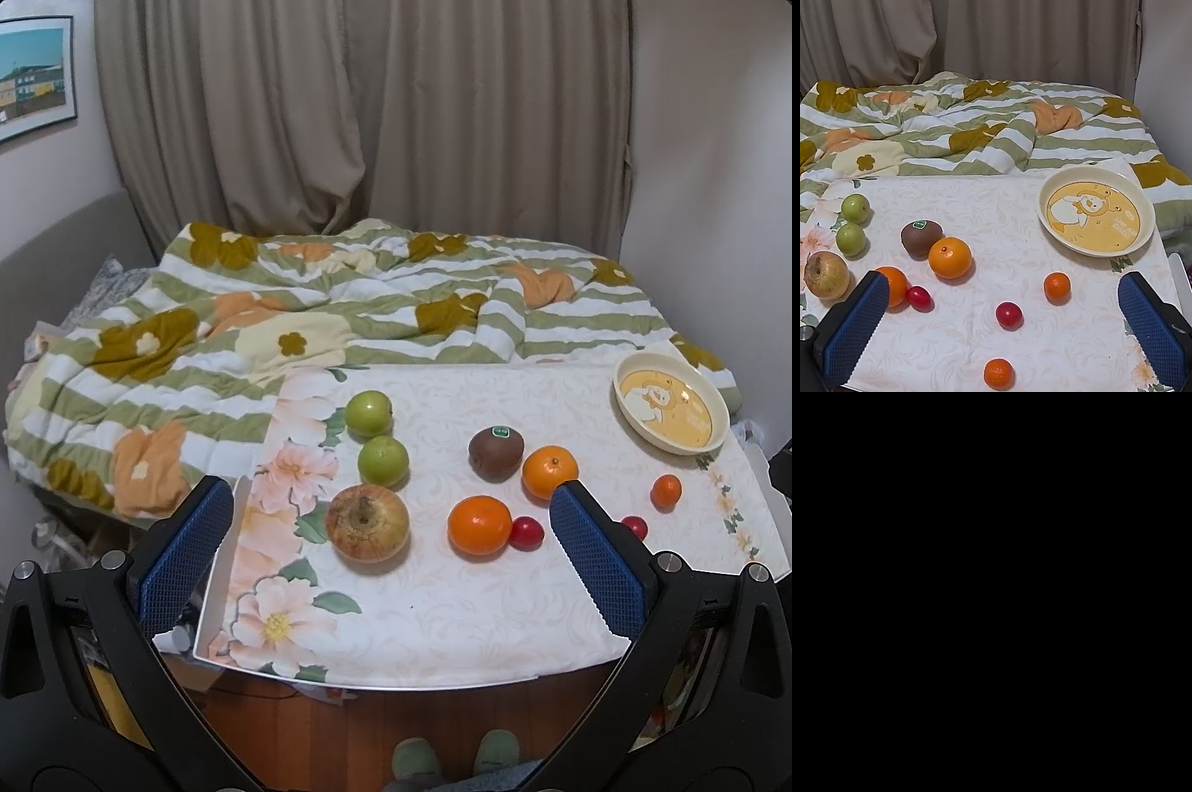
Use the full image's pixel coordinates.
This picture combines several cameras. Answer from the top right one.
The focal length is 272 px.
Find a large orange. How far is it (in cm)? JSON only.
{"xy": [950, 258], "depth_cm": 34.2}
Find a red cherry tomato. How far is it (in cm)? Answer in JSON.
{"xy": [919, 297], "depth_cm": 32.2}
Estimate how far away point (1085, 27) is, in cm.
123.8
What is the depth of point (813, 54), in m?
1.17
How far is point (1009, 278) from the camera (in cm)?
36.5
